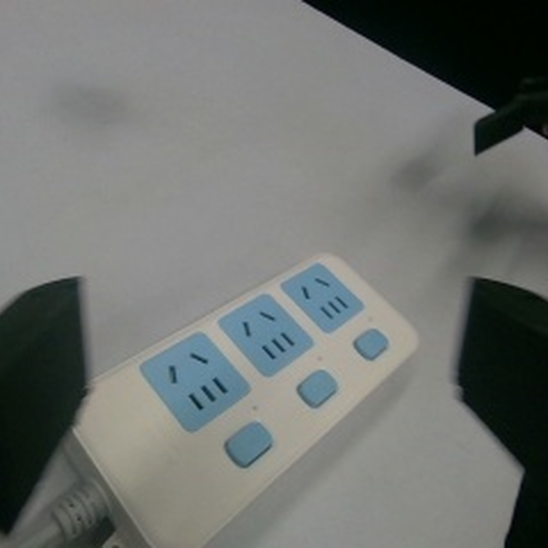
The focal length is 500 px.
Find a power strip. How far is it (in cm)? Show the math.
Pixel: (208, 412)
Edge pixels: (176, 334), (292, 463)
Size in pixels = sqrt((292 - 176)^2 + (463 - 334)^2) = 173 px
Physical size ≈ 7.0 cm
Distance from the camera = focal length * physical size / size in pixels = 500 * 7.0 / 173 = 20.2 cm
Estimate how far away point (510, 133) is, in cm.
34.6
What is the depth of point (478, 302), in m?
0.086
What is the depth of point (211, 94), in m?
0.402
